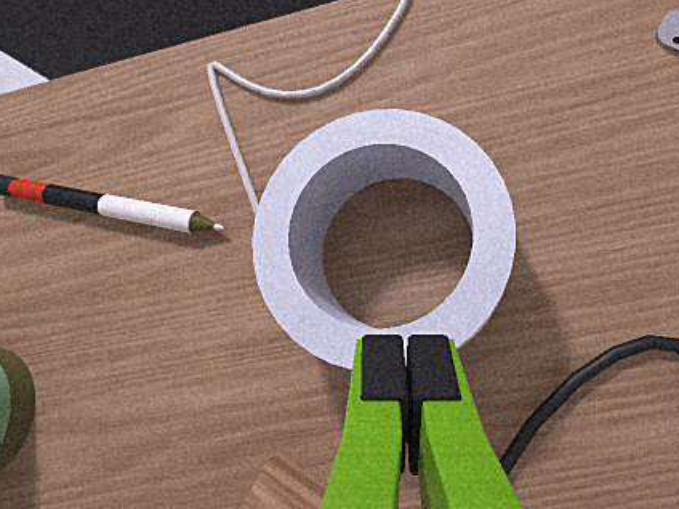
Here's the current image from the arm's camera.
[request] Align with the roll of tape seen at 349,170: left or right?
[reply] The roll of tape seen at 349,170? left.
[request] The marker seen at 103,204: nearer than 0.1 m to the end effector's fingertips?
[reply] No
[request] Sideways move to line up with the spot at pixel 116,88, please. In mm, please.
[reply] About 162 mm left.
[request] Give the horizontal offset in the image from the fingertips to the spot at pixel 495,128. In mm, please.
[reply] Roughly 55 mm right.
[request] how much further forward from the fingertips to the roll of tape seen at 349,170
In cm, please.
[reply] 12.2 cm ahead.
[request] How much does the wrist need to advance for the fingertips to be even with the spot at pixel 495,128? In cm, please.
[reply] About 14.9 cm, forward only.
